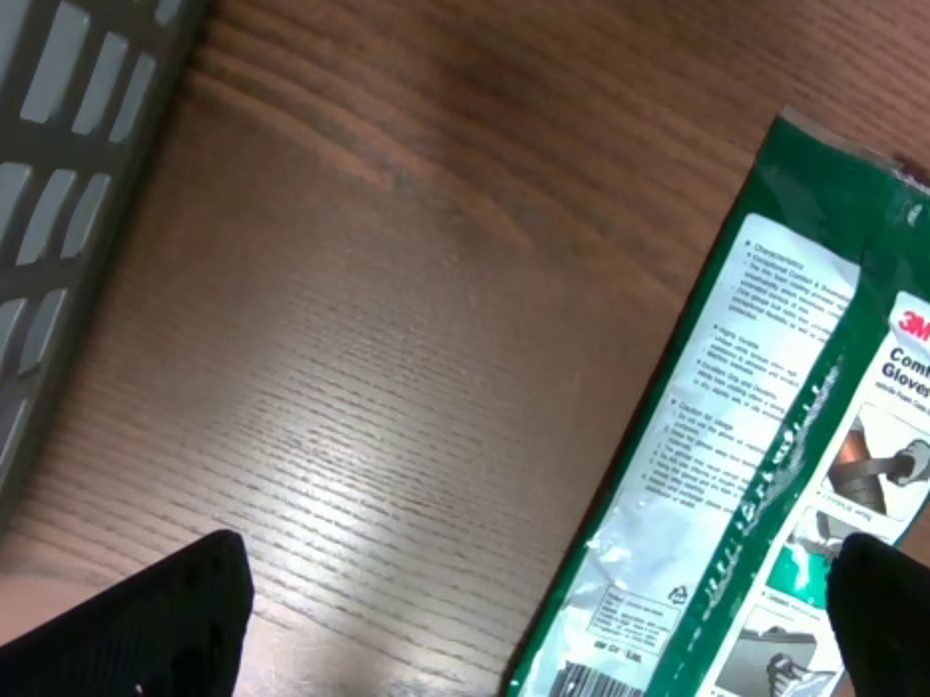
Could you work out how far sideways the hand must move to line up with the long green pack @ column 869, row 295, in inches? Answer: 5.2 to the right
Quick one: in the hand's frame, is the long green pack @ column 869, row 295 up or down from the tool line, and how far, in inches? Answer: 0.9 down
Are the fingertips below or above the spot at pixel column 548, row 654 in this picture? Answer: above
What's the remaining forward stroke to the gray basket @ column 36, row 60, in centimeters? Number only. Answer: 7.6
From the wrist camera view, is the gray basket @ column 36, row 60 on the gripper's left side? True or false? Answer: true
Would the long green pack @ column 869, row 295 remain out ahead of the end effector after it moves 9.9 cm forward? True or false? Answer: true
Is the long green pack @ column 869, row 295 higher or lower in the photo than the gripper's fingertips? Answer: higher
